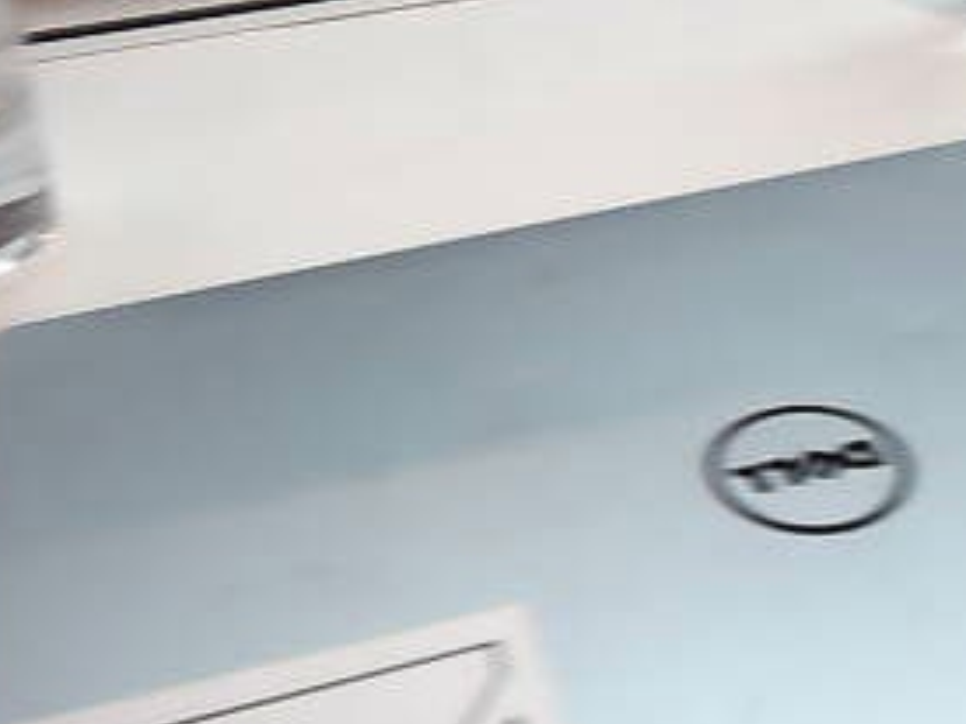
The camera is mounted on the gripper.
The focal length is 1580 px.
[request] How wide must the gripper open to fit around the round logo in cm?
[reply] Approx. 4.1 cm.
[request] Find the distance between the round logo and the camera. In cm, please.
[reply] Approx. 31.8 cm.
